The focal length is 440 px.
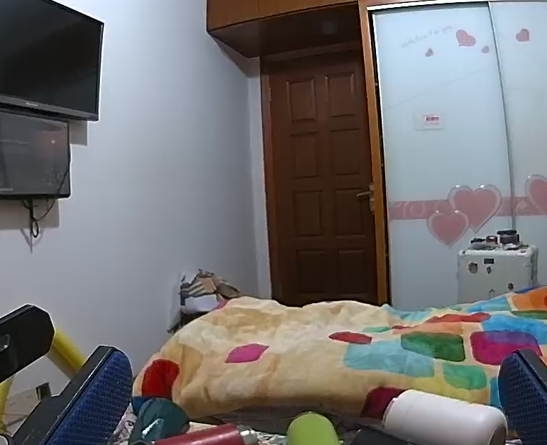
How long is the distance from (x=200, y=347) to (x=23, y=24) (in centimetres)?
125.9

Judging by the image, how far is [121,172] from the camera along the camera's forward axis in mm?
1928

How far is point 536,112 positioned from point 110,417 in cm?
246.6

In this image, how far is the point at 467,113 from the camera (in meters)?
2.156

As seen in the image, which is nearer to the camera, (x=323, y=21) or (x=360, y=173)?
(x=323, y=21)

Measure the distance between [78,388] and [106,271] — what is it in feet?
6.036

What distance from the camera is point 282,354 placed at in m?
0.874

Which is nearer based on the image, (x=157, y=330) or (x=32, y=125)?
(x=32, y=125)

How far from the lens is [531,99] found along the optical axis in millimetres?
2005

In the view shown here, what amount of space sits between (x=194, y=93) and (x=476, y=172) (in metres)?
1.684

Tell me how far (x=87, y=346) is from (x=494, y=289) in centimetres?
177.1

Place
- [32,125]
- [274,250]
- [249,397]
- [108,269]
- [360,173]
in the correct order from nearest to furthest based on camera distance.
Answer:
[249,397] → [32,125] → [108,269] → [360,173] → [274,250]

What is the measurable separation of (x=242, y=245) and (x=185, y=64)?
129.7cm

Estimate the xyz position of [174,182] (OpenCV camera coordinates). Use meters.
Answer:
(-0.534, -0.214, 2.333)

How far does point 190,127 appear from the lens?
98.44 inches

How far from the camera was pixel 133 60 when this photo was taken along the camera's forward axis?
2004 mm

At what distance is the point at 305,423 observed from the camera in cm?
49.3

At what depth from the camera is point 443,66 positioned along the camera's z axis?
7.211 feet

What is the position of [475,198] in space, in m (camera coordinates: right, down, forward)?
(1.070, -0.133, 2.160)

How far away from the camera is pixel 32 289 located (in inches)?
55.41

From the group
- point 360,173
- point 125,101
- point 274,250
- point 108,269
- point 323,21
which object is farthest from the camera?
point 274,250

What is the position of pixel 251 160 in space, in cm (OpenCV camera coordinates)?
(-16.8, -46.3, 328.7)

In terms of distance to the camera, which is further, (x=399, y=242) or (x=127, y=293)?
(x=399, y=242)
